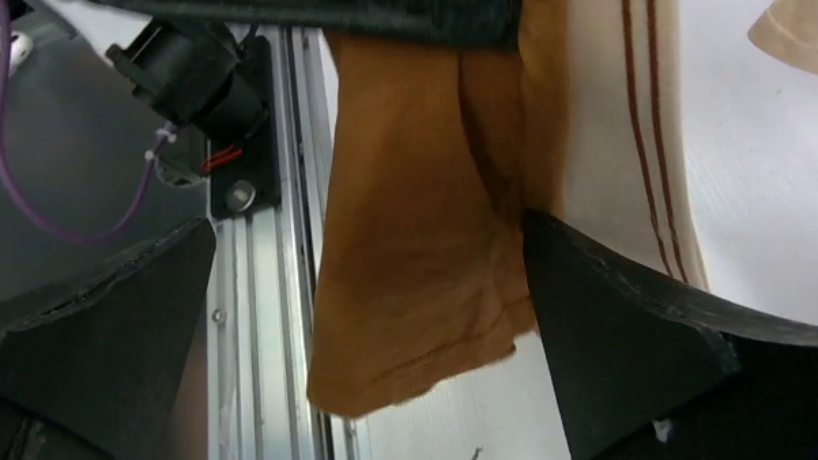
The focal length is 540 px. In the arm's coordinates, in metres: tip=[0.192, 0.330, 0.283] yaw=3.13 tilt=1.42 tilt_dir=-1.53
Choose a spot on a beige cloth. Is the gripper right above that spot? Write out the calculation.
Beige cloth: at (783, 33)
Where the gripper would land: (501, 370)
Error right in the image ≈ 0.229 m
Error up in the image ≈ 0.210 m
Image right, in the arm's axes = (cos(yaw), sin(yaw)) = (cos(3.13), sin(3.13)) = (-1.000, 0.012)
Image up, in the arm's axes = (-sin(yaw), cos(yaw)) = (-0.012, -1.000)
Move = error right × image right + error up × image up = 0.229 × (-1.000, 0.012) + 0.210 × (-0.012, -1.000) = (-0.232, -0.207) m
Goal = tip + move = (0.192, 0.330) + (-0.232, -0.207) = (-0.040, 0.123) m
Distance to move = √((-0.232)² + (-0.207)²) = 0.311 m
Lined up (within 0.02 m)? 0.311 ≥ 0.02, so no
